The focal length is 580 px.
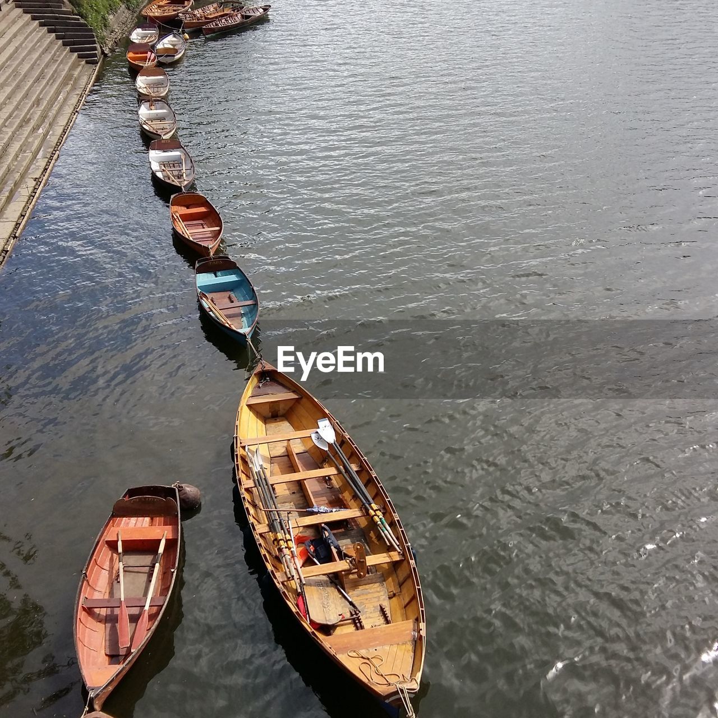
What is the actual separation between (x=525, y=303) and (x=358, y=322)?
23.9 feet

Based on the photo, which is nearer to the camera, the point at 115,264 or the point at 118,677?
the point at 118,677

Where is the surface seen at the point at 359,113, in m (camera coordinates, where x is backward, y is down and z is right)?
(-41.78, -17.60, 0.02)

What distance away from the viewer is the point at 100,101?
148ft

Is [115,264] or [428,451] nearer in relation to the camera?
[428,451]

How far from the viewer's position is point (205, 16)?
5991cm

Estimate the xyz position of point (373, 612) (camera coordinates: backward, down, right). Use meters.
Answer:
(-13.80, 6.00, 0.34)

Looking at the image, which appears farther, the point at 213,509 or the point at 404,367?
the point at 404,367

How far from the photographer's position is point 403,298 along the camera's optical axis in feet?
84.3

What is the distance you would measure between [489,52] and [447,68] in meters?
5.65

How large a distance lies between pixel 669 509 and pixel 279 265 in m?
18.9

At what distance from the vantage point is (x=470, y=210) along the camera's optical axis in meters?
31.3

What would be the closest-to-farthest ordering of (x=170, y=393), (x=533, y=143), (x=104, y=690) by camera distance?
(x=104, y=690) < (x=170, y=393) < (x=533, y=143)

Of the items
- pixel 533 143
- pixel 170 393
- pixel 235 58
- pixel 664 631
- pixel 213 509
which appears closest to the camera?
pixel 664 631

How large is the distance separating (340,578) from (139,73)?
4643 centimetres

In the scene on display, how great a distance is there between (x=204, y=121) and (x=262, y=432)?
30.8 meters

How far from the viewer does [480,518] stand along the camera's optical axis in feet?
55.7

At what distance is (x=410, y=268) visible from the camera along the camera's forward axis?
27406 millimetres

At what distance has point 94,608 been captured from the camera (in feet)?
45.3

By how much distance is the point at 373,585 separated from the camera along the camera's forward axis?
14383 millimetres

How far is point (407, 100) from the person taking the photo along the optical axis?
43.2 meters

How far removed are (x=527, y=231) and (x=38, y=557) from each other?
81.9ft

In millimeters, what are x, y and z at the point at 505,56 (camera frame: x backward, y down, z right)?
(-50000, -25907, 12557)
